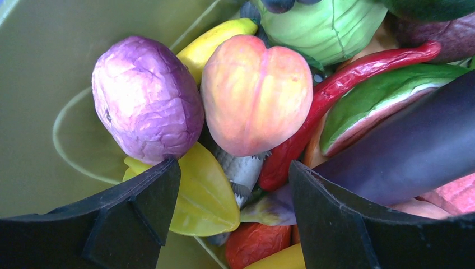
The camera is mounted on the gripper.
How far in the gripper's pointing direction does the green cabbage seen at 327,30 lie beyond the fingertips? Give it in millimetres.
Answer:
56 millimetres
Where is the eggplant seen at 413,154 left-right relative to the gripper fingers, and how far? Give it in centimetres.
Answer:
9.7 centimetres to the right
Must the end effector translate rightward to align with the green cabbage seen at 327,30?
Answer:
yep
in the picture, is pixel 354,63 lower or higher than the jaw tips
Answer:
higher
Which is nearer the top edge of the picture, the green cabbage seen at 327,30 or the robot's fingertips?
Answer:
the green cabbage seen at 327,30
